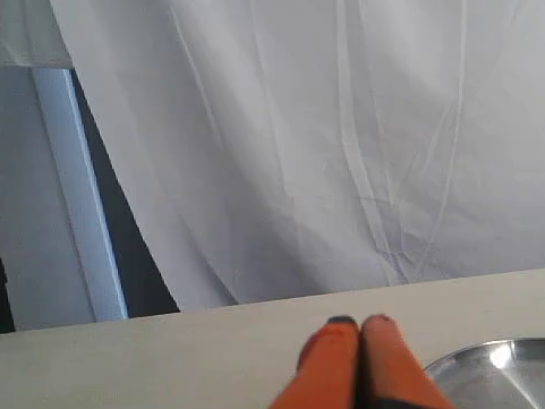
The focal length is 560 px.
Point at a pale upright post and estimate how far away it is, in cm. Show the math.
Location: (81, 187)
Endpoints: (63, 198), (97, 190)
Apparent size = sqrt((97 - 63)**2 + (198 - 190)**2) = 35 px
Real size ~ 5.6 cm
Distance from the camera = focal length * real size / apparent size = 560 * 5.6 / 35 = 89.6 cm
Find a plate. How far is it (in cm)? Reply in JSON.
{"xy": [539, 349], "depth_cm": 52.1}
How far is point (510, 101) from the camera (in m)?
0.795
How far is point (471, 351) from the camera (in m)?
0.523
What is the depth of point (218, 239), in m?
0.865
